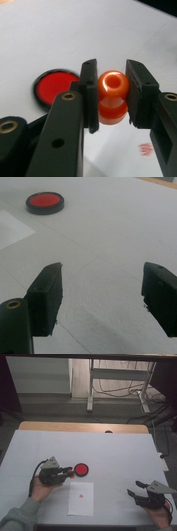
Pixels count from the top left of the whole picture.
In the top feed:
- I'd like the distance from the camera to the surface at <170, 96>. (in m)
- 0.075 m
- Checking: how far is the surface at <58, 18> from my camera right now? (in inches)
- 13.5 in
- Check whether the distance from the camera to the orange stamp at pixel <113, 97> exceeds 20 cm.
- No
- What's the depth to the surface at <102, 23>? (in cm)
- 35.5 cm
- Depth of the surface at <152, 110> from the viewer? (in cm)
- 8.1 cm
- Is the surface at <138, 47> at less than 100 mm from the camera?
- No
